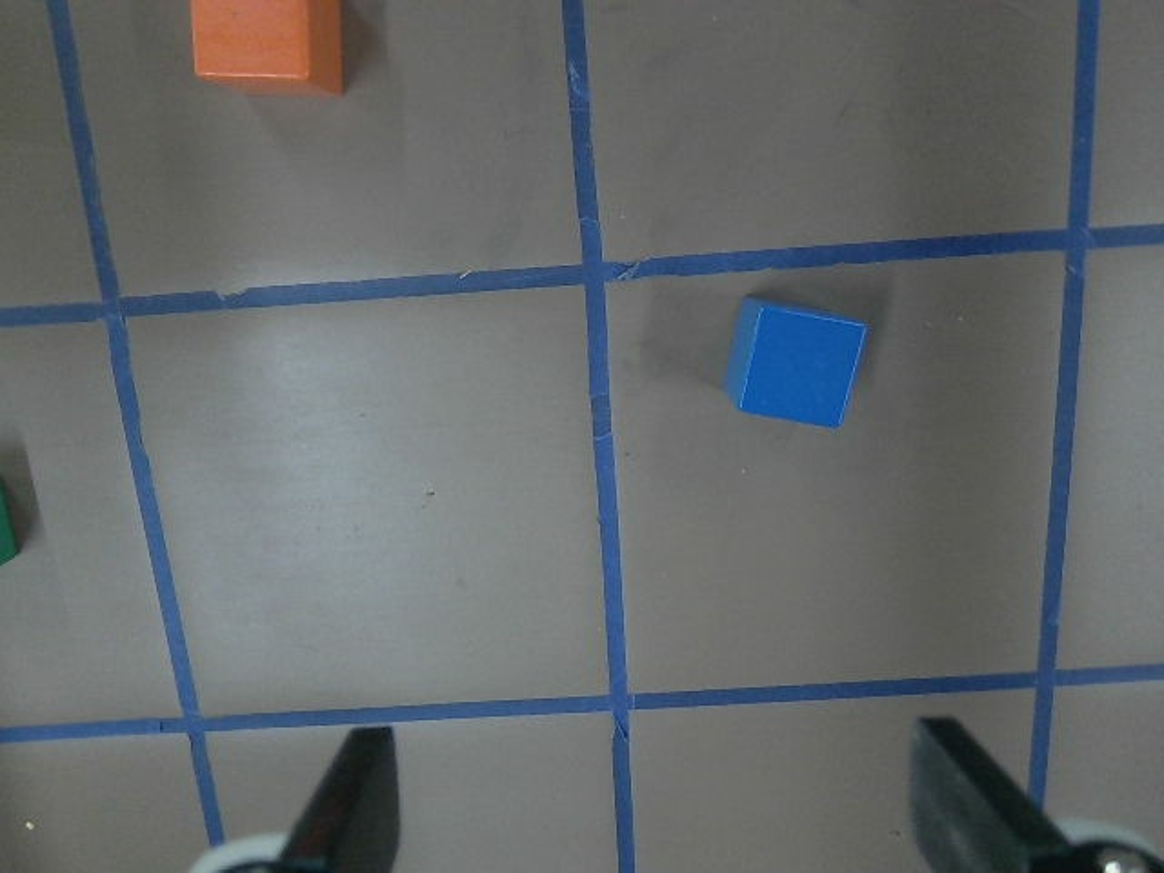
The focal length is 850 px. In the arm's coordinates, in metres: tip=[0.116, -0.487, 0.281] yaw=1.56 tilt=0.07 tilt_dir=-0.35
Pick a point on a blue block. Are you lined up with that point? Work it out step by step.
Blue block: at (793, 355)
Where the gripper would land: (621, 453)
Error right in the picture ≈ 0.077 m
Error up in the picture ≈ 0.053 m
Picture right, in the arm's axes = (cos(yaw), sin(yaw)) = (cos(1.56), sin(1.56)) = (0.011, 1.000)
Picture up, in the arm's axes = (-sin(yaw), cos(yaw)) = (-1.000, 0.011)
Move = error right × picture right + error up × picture up = 0.077 × (0.011, 1.000) + 0.053 × (-1.000, 0.011) = (-0.052, 0.078) m
New position = tip + move = (0.116, -0.487) + (-0.052, 0.078) = (0.064, -0.409) m
Length of the move = √((-0.052)² + 0.078²) = 0.094 m
Lined up (within 0.02 m)? 0.094 ≥ 0.02, so no
